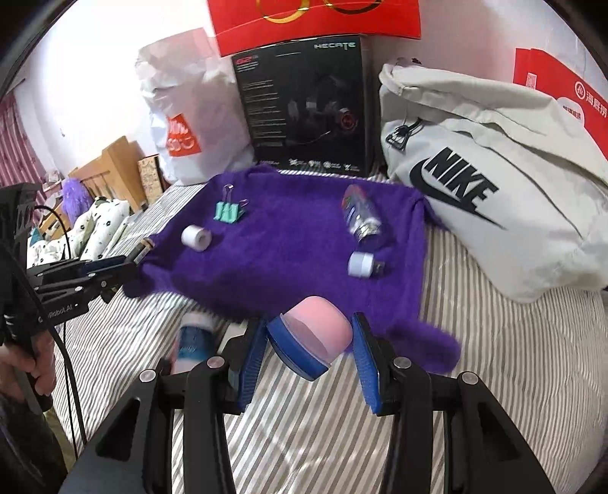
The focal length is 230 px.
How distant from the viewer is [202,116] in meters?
0.300

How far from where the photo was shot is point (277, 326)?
102 mm

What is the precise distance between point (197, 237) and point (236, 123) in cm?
22.7

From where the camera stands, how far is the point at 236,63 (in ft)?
0.856

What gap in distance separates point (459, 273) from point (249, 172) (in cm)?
32.7

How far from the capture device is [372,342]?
8.8cm

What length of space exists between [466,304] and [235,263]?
0.263 meters

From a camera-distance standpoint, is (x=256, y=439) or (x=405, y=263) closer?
(x=256, y=439)

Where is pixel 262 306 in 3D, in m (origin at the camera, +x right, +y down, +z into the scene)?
(-0.046, 0.048, 0.227)

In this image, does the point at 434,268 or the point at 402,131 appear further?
the point at 402,131

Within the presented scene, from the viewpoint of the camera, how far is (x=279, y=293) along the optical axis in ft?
0.770

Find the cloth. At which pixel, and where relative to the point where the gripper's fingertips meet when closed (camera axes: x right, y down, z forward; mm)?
[288, 247], offset (-25, -49, 145)

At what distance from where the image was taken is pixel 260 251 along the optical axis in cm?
27.5

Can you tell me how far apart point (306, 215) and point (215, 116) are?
237mm

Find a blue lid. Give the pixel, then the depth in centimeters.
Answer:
(294, 351), 9.4 centimeters

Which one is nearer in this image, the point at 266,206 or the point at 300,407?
the point at 300,407

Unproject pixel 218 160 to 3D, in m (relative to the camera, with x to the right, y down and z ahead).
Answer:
(-0.167, -0.180, 0.382)

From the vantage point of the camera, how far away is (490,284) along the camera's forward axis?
20.5 centimetres

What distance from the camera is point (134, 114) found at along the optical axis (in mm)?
530

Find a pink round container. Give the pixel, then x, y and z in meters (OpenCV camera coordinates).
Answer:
[323, 326], at (0.006, 0.030, 0.100)
